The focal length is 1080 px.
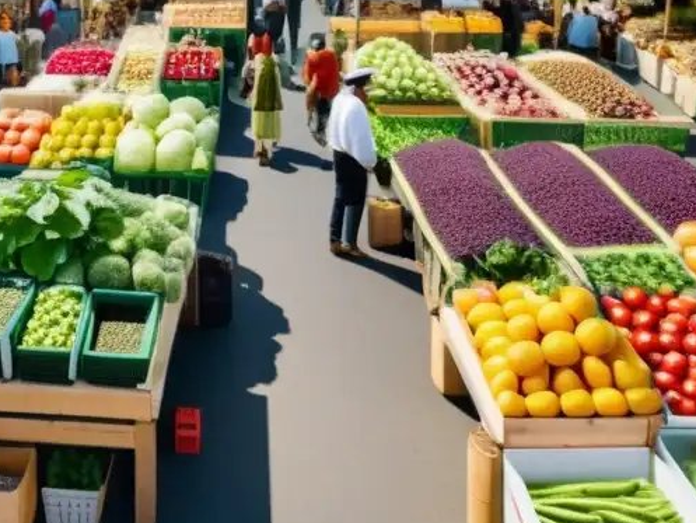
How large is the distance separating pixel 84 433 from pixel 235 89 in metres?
10.2

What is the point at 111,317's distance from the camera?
6269mm

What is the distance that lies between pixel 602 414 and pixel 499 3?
11.7m

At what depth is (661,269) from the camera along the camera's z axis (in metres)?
7.16

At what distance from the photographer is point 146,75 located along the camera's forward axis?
12525mm

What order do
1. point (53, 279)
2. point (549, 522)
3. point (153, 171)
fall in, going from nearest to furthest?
point (549, 522)
point (53, 279)
point (153, 171)

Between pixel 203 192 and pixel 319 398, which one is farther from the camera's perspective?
pixel 203 192

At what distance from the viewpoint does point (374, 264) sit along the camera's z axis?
937 cm

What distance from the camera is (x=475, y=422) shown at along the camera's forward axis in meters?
7.07

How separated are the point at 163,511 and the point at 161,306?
1126mm

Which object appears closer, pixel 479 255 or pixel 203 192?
pixel 479 255

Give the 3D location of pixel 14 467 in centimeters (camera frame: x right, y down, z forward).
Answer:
(-175, 109, 566)

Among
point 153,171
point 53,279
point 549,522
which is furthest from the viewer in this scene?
point 153,171

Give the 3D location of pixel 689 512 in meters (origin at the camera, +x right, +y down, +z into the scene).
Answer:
(1.57, 1.15, 5.46)

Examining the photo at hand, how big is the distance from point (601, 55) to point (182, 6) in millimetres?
6998

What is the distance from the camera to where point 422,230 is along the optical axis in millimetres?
8647

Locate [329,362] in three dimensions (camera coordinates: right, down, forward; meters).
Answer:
(-0.14, 0.69, 7.64)

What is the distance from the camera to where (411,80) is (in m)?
11.9

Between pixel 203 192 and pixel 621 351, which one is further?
pixel 203 192

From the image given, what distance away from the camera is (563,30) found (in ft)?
61.6

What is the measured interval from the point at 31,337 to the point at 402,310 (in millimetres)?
3495

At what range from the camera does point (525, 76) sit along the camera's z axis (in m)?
12.6

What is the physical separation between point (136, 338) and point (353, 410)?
5.63ft
